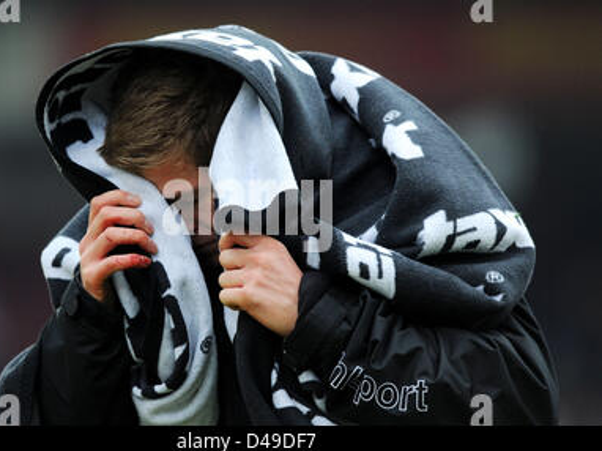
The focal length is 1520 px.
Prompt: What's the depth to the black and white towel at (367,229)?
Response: About 62.2 in from the camera.

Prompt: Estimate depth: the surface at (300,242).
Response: Roughly 60.3 in.

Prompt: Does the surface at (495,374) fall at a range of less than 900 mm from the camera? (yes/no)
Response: no

